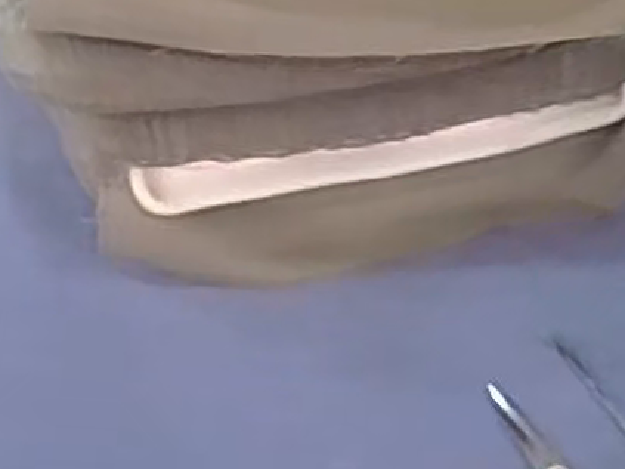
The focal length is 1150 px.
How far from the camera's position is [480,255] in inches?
33.32

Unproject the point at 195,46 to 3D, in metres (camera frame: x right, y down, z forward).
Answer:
(-0.072, -0.115, 0.696)

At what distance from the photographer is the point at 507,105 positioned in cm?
84.8

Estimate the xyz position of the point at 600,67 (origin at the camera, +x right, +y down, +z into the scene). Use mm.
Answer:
(217, -126, 864)

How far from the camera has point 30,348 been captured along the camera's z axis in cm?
77.3

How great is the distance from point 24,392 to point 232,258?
0.539ft

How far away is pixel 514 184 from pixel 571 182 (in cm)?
4.4

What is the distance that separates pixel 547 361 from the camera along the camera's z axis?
75.6cm

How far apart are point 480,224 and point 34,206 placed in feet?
1.10

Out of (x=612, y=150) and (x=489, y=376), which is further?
(x=612, y=150)

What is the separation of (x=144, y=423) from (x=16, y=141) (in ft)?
0.93

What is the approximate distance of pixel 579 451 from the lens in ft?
2.27

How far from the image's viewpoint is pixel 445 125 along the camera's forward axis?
2.737ft

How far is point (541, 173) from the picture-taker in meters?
0.88

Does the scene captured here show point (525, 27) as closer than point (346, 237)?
Yes

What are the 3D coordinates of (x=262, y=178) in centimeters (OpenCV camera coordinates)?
(-3.5, -3.9, 78.9)

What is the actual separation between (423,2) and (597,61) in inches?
8.38

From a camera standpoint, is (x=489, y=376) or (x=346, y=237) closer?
(x=489, y=376)

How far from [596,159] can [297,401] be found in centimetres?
31.3

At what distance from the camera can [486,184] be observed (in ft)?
2.85

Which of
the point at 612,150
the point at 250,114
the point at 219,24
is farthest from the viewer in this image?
the point at 612,150

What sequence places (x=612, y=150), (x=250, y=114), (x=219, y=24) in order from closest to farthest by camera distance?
(x=219, y=24) < (x=250, y=114) < (x=612, y=150)

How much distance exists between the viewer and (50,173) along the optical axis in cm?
87.6
